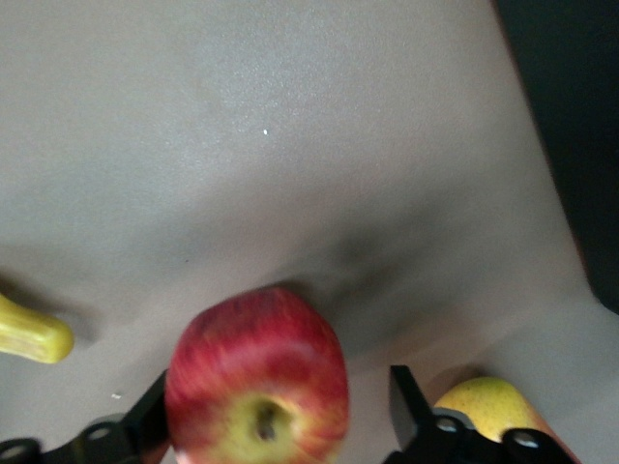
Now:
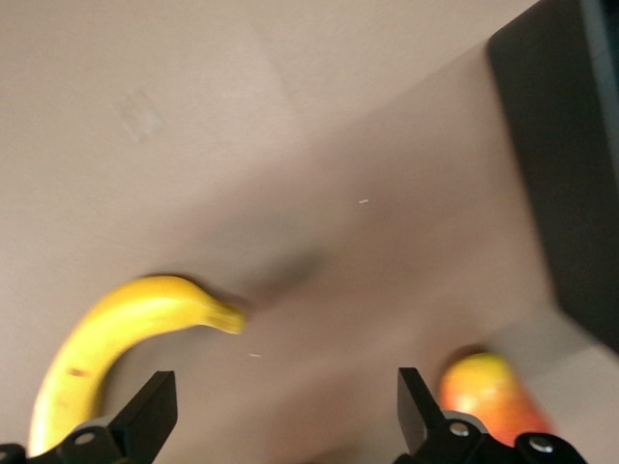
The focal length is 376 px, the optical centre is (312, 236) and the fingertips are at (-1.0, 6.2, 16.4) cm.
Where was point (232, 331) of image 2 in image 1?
[44, 357]
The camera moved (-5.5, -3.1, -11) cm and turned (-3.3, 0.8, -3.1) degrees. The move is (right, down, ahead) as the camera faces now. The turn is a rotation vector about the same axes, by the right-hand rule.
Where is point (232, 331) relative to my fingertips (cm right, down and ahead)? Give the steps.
In image 1: (44, 357)
Lens distortion: small
Corrected for the turn = (44, 357) rotated by (3.3, -0.8, 3.1) degrees = (35, 320)
Shift in x = 35 - 232 = -197 px
Pixels from centre = 35 - 312 = -277 px
Depth = (focal length * move right - pixels from centre * move ahead) / shift = (376 * (-5.5) - (-277) * (-11)) / (-197) = (-2068 - 3047) / (-197) = -5115 / (-197) = 26.0 cm
Right of the camera = (x - centre x) * depth / focal length = (232 - 312) * 26.0 / 376 = -5.5 cm
Down from the camera = (y - centre y) * depth / focal length = (331 - 236) * 26.0 / 376 = 6.6 cm
Offset = (right, down, depth) - fingertips = (-5.5, 6.6, 26.0) - (-1.0, 6.2, 16.4) = (-4.5, 0.4, 9.6) cm
Between the fingers? no
